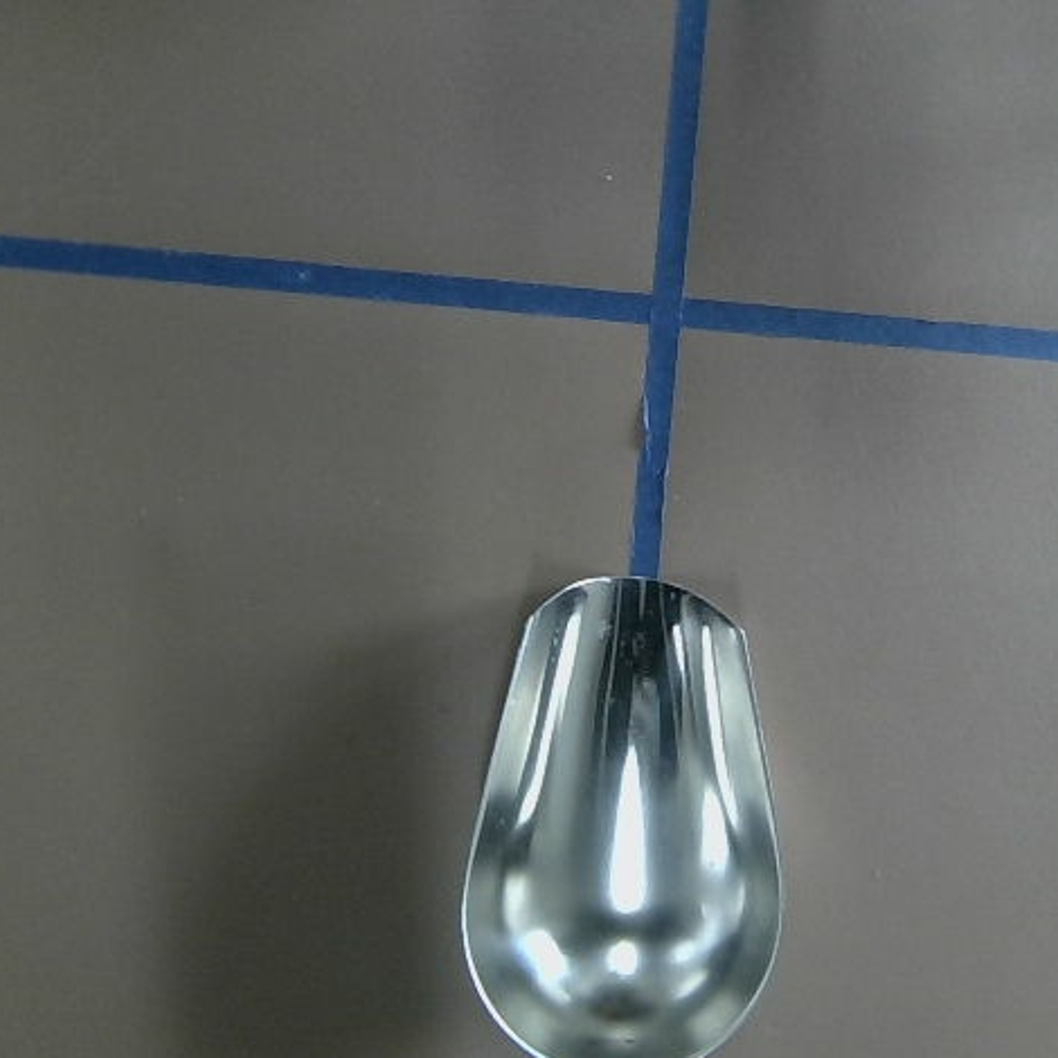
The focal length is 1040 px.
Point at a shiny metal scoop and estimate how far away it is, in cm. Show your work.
Location: (624, 883)
Endpoints: (476, 828), (773, 828)
Span in the image = 773 − 476 = 297 px
True span ≈ 9.2 cm
Distance from the camera = focal length × true span ÷ span in the image = 1040 × 9.2 ÷ 297 = 32.2 cm
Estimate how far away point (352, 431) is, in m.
0.338
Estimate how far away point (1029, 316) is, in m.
0.350
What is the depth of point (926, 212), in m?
0.347
